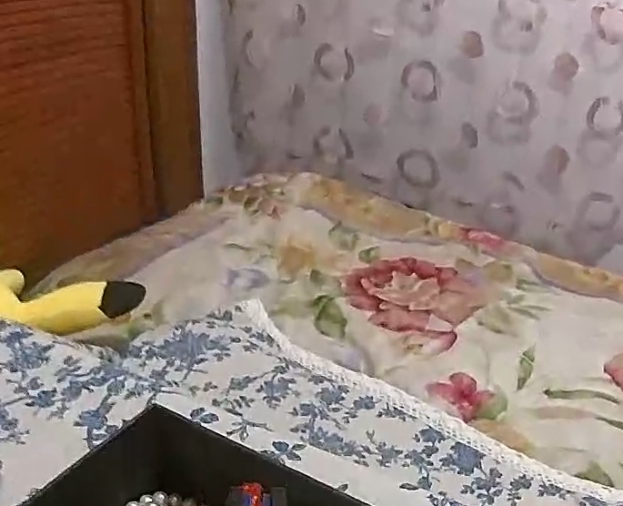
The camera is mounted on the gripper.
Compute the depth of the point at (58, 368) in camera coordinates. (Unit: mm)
339 mm.
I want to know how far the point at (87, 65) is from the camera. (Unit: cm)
105.6 cm.
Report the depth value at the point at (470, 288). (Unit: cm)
106.2 cm.
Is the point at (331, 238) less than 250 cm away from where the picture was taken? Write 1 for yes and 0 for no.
1
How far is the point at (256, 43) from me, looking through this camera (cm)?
208.7 cm.
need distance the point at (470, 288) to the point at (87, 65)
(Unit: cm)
88.7 cm.
